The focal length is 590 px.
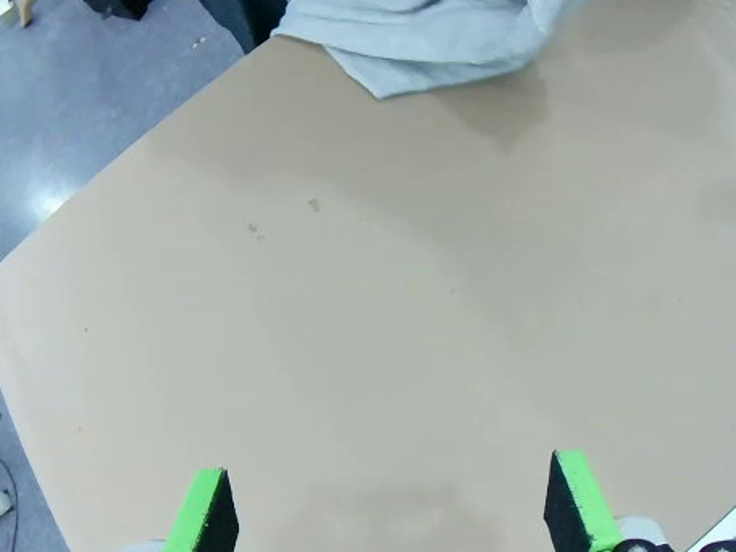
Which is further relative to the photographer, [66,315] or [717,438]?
[66,315]

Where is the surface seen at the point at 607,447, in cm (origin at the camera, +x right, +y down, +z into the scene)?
(17.3, 12.2, 38.2)

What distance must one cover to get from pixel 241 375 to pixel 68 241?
239mm

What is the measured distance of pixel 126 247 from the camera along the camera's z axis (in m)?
0.51

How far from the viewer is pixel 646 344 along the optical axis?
1.300ft

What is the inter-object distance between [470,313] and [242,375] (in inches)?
7.25

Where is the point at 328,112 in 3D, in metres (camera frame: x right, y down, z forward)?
(-0.034, -0.145, 0.502)

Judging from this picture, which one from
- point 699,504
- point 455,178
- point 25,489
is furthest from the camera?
point 25,489

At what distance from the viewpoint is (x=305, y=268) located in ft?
1.53

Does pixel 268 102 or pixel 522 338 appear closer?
pixel 522 338

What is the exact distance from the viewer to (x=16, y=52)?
194.2 cm

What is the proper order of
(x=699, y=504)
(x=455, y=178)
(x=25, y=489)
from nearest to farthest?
(x=699, y=504), (x=455, y=178), (x=25, y=489)

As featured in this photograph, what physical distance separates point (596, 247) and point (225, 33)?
1623 millimetres

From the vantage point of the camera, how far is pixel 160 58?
1.74 m

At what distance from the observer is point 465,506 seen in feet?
1.28

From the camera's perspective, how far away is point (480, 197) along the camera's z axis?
1.485 feet

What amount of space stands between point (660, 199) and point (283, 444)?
353 millimetres

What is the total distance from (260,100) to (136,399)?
0.29 m

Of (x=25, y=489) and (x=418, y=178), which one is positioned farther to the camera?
(x=25, y=489)

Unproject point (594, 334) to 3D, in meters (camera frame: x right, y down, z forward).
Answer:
(0.167, 0.043, 0.406)

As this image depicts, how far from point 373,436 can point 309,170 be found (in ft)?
0.74

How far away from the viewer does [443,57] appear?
1.514ft

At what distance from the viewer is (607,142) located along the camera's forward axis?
0.44m
